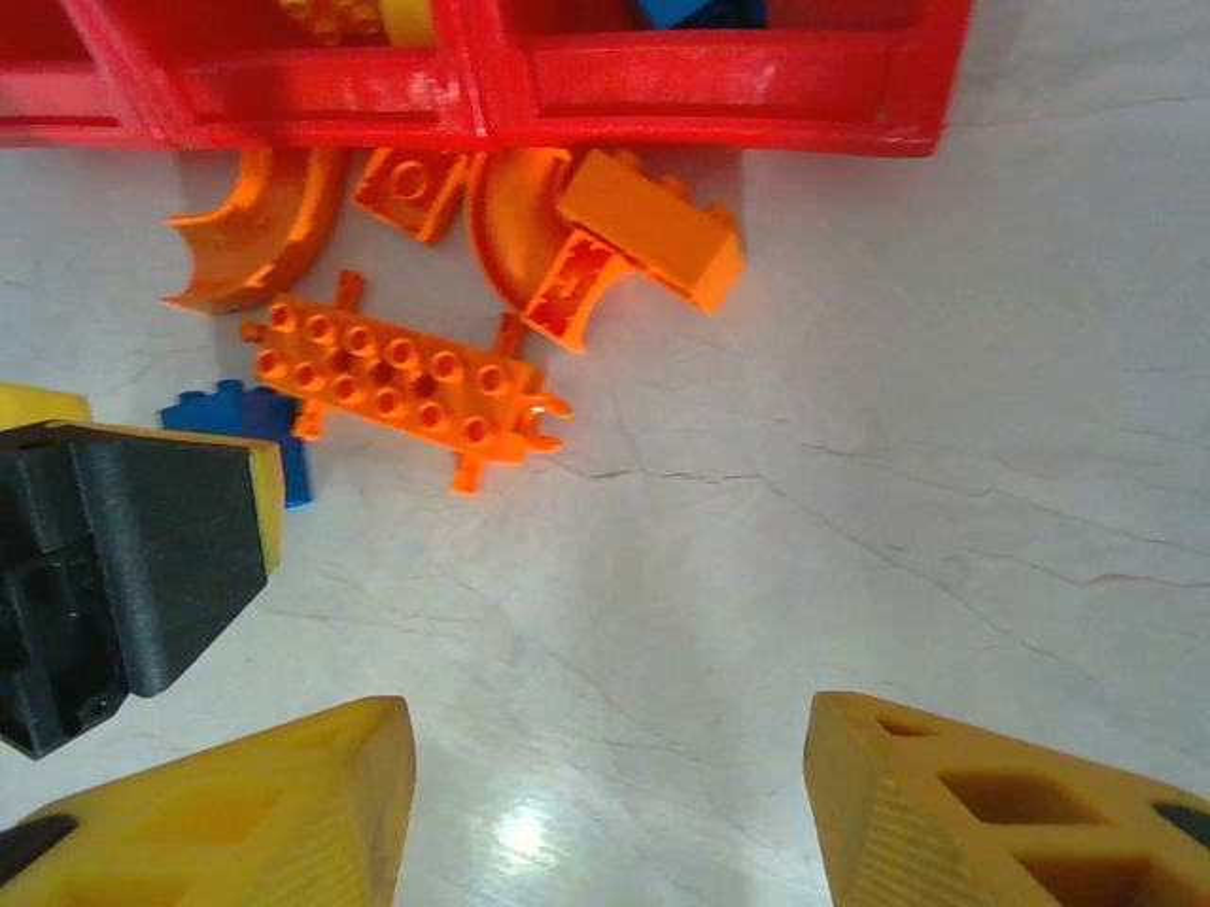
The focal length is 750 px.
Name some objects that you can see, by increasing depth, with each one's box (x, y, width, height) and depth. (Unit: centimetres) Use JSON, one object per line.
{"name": "red plastic bin", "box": [0, 0, 974, 157], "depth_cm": 17.5}
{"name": "orange toy brick", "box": [556, 151, 187, 163], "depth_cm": 19.6}
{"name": "orange curved toy block", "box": [467, 147, 166, 204], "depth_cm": 22.2}
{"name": "orange curved toy block", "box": [242, 295, 331, 200], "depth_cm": 22.5}
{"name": "orange toy brick", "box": [354, 149, 130, 95], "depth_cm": 24.4}
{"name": "orange curved toy block", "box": [164, 147, 184, 167], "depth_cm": 25.4}

